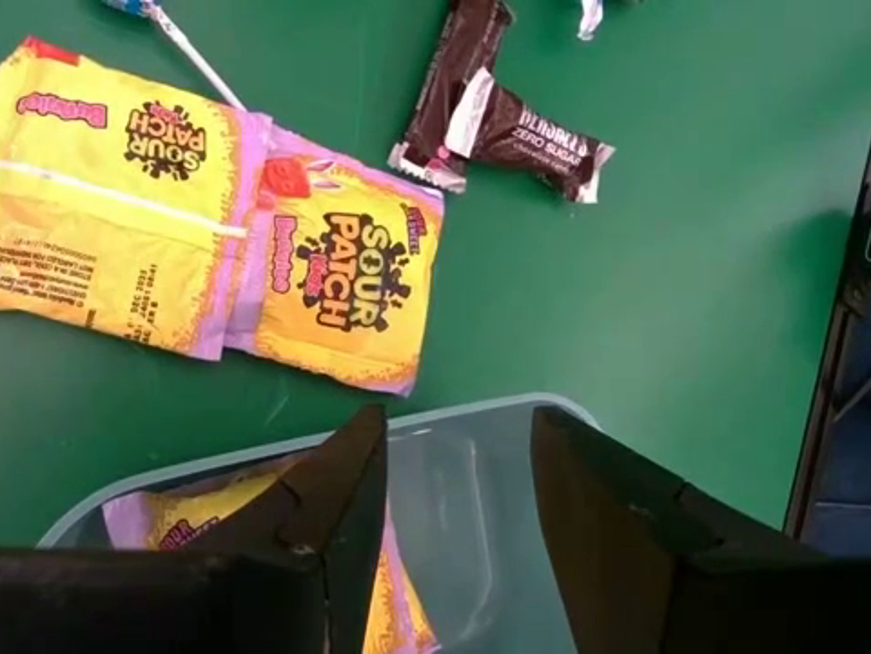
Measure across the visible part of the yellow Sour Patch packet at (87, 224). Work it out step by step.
True span ≈ 7.5 cm
Edge pixels: (64, 320), (124, 73)
Span in pixels = √((124 − 64)² + (320 − 73)²) = 254 px
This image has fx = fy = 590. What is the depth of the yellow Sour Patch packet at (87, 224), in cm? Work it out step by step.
Depth = focal length × true span / span in pixels = 590 × 7.5 / 254 = 17.4 cm
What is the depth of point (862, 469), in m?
0.52
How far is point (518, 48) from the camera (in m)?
0.24
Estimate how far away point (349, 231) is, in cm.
19.9
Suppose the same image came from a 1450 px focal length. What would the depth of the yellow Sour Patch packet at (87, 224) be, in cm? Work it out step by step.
Depth = focal length × true span / span in pixels = 1450 × 7.5 / 254 = 42.8 cm
